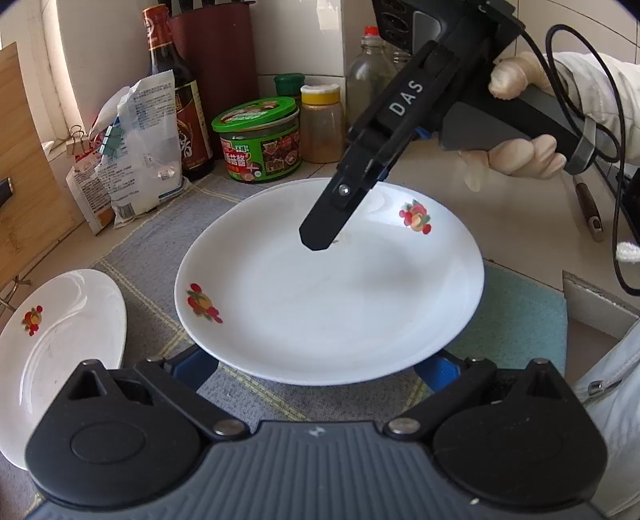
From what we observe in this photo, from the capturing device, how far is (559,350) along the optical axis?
0.523 ft

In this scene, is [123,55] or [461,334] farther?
[123,55]

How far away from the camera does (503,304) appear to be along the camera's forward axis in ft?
0.636

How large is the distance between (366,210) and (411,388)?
0.128 meters

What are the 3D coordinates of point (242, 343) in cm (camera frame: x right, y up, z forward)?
(-3.6, -3.5, 13.7)

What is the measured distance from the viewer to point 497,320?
0.608ft

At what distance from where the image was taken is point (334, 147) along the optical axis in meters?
0.347

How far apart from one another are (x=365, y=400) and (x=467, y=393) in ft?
0.312

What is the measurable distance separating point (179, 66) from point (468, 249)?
351mm

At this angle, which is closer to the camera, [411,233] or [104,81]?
[411,233]

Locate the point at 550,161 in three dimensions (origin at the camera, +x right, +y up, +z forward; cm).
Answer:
(14.8, 6.8, 13.7)

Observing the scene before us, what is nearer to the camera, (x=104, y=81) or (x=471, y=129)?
(x=471, y=129)

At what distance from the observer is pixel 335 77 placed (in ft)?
1.081

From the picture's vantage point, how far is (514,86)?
0.118 metres

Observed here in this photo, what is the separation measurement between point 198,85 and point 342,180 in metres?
0.306

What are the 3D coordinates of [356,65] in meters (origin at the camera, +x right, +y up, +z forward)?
(0.046, 0.238, 0.287)

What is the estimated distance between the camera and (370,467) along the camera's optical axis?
4.9cm

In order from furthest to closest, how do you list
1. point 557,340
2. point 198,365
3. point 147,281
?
point 147,281, point 557,340, point 198,365

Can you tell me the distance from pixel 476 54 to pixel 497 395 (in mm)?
163

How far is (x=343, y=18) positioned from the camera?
0.265 metres

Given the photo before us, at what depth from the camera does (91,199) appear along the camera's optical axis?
27.3cm

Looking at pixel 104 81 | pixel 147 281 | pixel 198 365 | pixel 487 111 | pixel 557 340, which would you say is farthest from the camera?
pixel 104 81

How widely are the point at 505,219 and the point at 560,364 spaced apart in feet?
0.558
